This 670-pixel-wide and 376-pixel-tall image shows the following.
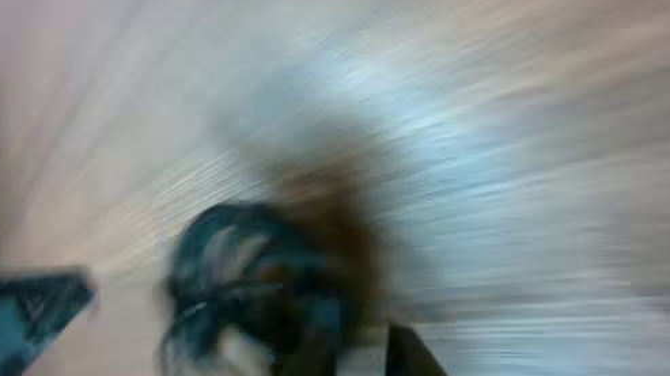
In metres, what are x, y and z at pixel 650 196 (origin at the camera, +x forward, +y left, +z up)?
(0.109, -0.082, -0.002)

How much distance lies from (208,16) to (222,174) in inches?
3.31

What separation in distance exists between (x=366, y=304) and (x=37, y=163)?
0.467 meters

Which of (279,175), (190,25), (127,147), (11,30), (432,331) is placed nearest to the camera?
(432,331)

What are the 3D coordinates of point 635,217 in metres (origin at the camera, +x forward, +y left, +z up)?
(0.112, -0.080, -0.008)

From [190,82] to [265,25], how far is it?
0.073 m

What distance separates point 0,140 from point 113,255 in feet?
1.196

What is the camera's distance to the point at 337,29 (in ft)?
0.578

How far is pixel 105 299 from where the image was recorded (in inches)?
15.71

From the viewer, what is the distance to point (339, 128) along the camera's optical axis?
0.182m

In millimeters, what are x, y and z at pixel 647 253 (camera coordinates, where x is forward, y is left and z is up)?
(111, -83, -17)

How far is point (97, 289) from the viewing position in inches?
16.15

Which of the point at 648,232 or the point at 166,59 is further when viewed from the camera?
the point at 166,59

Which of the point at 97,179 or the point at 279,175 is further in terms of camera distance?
the point at 97,179

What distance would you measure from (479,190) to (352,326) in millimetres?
86

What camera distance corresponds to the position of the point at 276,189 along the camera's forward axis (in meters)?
0.215

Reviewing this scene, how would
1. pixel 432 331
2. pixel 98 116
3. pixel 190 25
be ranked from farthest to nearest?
pixel 98 116
pixel 190 25
pixel 432 331

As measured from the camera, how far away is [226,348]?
0.259 metres

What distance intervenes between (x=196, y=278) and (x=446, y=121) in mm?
156

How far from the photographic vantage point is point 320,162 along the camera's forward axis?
192mm

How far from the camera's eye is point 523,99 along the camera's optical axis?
0.422ft

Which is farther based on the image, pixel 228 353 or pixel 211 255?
pixel 228 353

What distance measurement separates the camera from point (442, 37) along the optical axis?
0.475 ft
